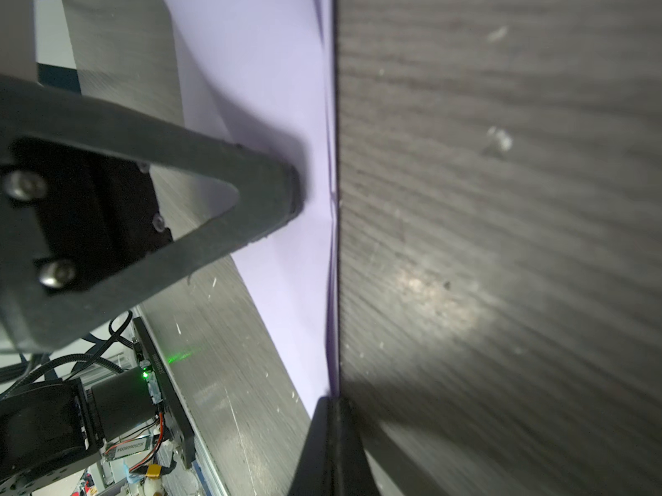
Am I right that the spot at (469, 469) is closer to the camera than the spot at (300, 367), or not?
a. No b. Yes
b
If you measured straight from the spot at (122, 192) to the spot at (409, 42) with a ruler, what would you get?
a. 4.5 centimetres b. 2.2 centimetres c. 9.5 centimetres d. 19.8 centimetres
c
Depth estimate for the spot at (409, 42), please.
a. 5.3 centimetres b. 20.5 centimetres c. 10.4 centimetres d. 2.7 centimetres
a
Which is the far one, the spot at (122, 192) or the spot at (225, 151)?
a. the spot at (122, 192) b. the spot at (225, 151)
a
Any idea how far the spot at (300, 367) is from the spot at (469, 469)?
a. 6.3 centimetres b. 13.5 centimetres
a
How far is the spot at (422, 460) from me, looking through this camera?
a. 4.7 centimetres b. 7.4 centimetres
b
